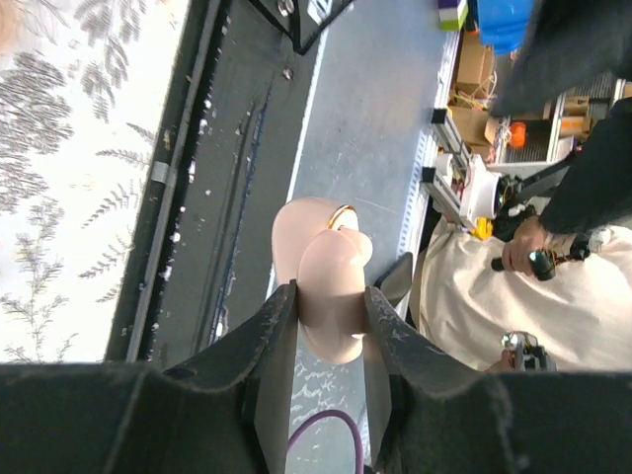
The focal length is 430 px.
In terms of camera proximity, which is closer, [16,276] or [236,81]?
[16,276]

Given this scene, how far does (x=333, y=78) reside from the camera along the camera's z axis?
0.457 metres

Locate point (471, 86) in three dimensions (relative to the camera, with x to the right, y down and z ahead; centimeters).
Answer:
(125.0, -120.9, 335.6)

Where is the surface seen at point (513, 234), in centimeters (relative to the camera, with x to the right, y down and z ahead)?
(47.9, -0.6, 100.2)

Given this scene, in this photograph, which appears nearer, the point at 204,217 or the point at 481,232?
the point at 204,217

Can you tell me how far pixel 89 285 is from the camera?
10.17 inches

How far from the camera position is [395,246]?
697 millimetres

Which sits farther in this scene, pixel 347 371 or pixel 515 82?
pixel 347 371

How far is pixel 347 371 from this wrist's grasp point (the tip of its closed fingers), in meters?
0.488

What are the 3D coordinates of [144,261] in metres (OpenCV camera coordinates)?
(-0.116, 0.016, 0.292)

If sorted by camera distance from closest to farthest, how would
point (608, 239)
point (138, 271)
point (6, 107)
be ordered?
point (6, 107), point (138, 271), point (608, 239)

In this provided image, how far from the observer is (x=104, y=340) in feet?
0.887

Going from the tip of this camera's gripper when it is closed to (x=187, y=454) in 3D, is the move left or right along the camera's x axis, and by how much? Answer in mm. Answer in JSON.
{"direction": "left", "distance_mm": 19}

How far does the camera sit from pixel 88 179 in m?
0.249

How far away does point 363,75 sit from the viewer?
0.516 m

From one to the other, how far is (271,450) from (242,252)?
11.53 inches

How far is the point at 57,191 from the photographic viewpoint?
0.770 ft

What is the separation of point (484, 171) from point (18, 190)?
0.958m

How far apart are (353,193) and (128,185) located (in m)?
0.311

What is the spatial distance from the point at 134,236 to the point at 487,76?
11.772 feet

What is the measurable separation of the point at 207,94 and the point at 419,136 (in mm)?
484

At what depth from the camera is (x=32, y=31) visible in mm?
214

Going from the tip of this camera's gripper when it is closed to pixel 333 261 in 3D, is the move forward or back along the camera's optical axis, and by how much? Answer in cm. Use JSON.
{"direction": "back", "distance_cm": 1.8}

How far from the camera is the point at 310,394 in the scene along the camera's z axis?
519 mm

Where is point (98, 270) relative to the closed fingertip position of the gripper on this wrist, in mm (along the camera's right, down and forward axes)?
(-136, 0, 113)

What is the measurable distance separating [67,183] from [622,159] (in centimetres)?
25.6

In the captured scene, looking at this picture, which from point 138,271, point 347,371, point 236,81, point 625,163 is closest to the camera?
point 625,163
